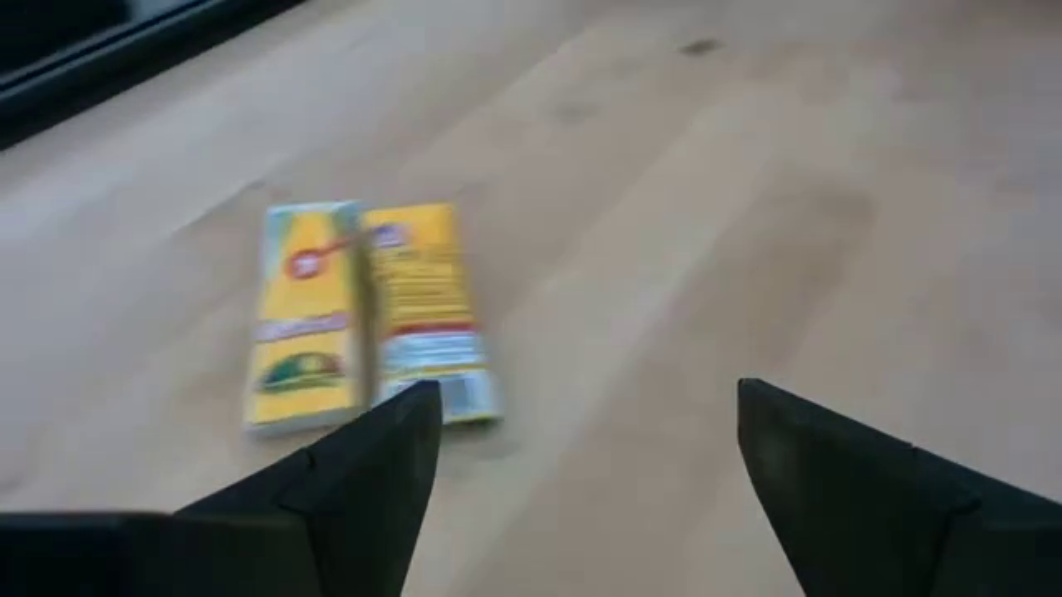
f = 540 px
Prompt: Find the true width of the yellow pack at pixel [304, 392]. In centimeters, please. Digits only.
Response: 3.4

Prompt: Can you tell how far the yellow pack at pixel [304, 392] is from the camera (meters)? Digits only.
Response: 0.166

